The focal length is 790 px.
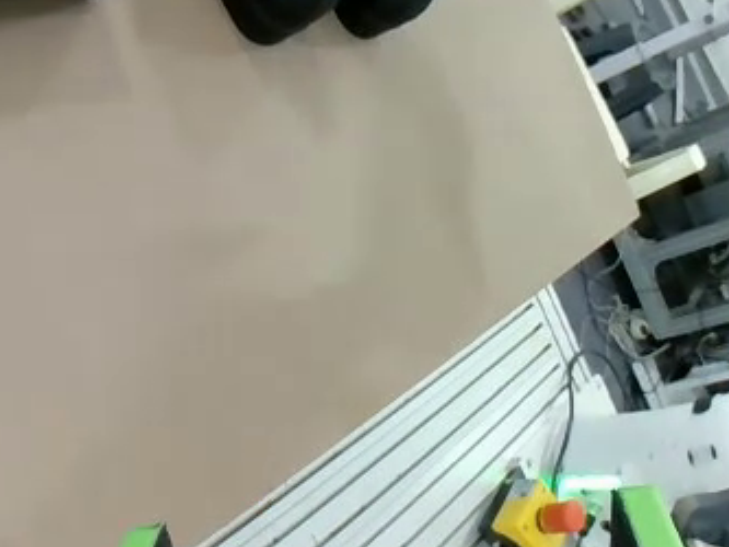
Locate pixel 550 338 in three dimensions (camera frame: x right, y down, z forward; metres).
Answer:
(0.244, 0.084, 1.024)

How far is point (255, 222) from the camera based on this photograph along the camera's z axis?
57.1 centimetres

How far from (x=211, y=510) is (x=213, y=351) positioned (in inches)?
4.12

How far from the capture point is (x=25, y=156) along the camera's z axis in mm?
457

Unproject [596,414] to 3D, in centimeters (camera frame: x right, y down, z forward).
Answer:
(29.7, 18.0, 97.9)

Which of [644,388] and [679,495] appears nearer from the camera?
[679,495]

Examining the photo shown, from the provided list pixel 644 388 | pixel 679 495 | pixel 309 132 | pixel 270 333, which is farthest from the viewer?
pixel 644 388

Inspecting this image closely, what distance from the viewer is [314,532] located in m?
0.70

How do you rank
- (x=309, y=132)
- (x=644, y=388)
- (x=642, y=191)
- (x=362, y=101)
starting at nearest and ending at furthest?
(x=309, y=132), (x=362, y=101), (x=642, y=191), (x=644, y=388)

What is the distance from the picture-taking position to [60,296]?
45.2cm

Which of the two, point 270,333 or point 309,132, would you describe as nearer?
point 270,333

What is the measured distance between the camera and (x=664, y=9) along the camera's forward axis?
3822 mm

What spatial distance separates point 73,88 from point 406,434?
488 mm

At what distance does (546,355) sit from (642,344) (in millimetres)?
1884

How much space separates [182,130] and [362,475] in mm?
385

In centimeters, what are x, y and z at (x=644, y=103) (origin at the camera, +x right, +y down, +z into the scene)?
(98.9, -60.7, 266.3)

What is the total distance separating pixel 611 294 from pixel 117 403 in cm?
246.8

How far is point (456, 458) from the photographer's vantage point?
849mm

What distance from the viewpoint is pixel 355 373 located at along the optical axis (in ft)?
1.97

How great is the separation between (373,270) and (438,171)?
0.15 m

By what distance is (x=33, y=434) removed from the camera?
0.42m

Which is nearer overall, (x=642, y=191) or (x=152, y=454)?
(x=152, y=454)

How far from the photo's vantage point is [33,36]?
1.574 ft
